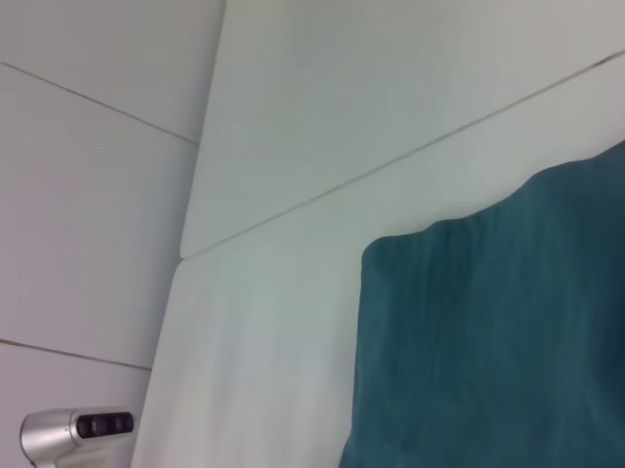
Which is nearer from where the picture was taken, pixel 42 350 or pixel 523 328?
pixel 523 328

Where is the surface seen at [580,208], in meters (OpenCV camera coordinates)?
(0.157, -0.017, 0.358)

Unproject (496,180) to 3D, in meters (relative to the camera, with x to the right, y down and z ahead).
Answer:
(0.127, -0.039, 0.423)

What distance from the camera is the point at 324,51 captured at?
71.6 cm

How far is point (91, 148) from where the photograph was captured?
2.979 ft

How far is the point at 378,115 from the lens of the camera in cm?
57.5

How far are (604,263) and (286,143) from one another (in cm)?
46.0

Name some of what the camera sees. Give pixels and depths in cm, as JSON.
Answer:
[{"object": "blue shirt", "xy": [498, 332], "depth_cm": 38.1}]

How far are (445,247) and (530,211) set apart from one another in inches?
2.93

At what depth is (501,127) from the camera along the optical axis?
0.435m

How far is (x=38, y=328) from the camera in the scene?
31.98 inches

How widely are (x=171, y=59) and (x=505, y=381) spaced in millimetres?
845

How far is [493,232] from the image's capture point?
0.409 meters

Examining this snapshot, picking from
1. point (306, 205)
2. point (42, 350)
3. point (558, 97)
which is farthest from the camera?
point (42, 350)

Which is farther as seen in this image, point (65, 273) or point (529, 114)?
point (65, 273)

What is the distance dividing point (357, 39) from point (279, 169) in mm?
176

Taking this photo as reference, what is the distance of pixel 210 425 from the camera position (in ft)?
2.189

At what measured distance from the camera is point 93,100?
924 millimetres
